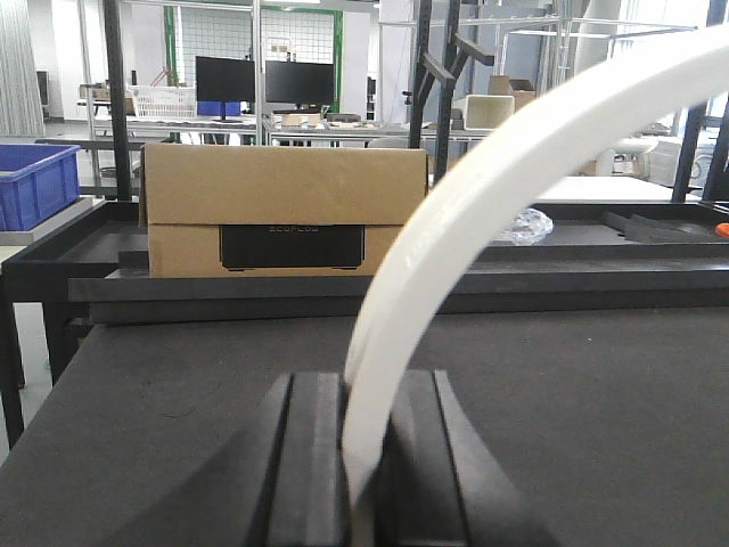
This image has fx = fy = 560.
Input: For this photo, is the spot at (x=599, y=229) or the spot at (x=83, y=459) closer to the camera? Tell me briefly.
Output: The spot at (x=83, y=459) sits closer.
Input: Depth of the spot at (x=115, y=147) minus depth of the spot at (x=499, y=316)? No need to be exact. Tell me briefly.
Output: The spot at (x=115, y=147) is farther by 75 cm.
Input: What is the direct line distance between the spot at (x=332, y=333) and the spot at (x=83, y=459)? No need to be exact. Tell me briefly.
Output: Around 41 cm.
